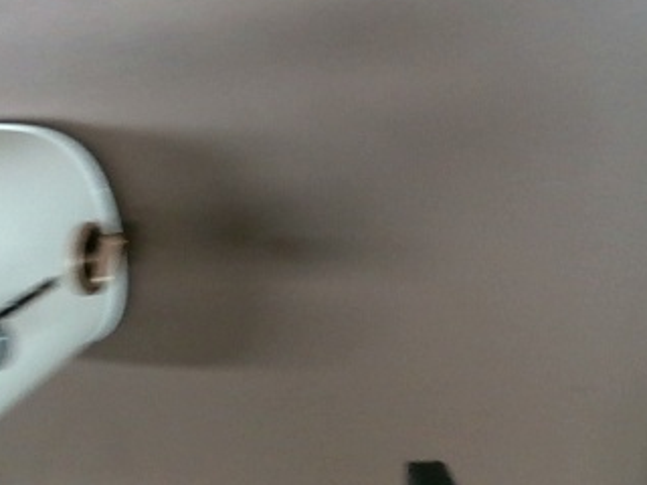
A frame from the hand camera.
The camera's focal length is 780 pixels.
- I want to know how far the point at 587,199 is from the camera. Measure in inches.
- I'd estimate 14.7 in.
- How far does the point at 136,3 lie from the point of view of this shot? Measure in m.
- Its depth is about 0.397 m.
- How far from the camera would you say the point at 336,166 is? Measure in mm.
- I'd say 399 mm.
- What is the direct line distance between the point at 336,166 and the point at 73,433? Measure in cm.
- Somewhere around 26.5 cm.
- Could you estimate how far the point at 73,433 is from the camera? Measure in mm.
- It's roughly 512 mm from the lens.
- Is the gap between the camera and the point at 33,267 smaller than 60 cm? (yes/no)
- Yes.
